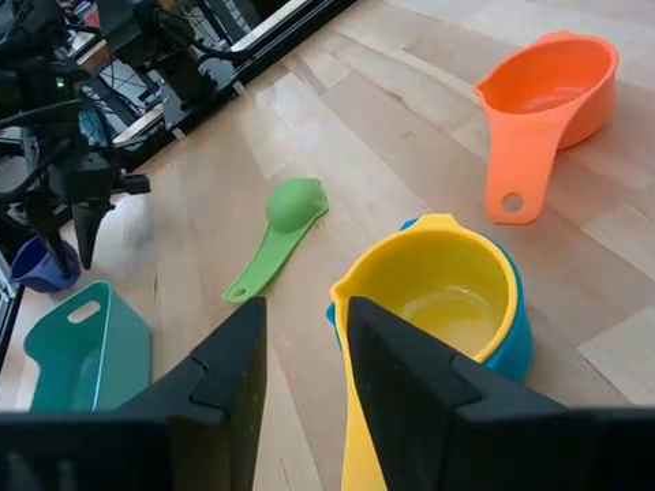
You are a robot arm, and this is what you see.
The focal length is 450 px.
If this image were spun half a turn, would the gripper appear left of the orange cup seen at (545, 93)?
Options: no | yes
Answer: no
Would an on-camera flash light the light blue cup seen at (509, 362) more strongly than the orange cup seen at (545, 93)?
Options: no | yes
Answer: yes
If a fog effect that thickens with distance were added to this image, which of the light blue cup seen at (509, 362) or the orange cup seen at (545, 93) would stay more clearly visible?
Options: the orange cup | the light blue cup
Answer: the light blue cup
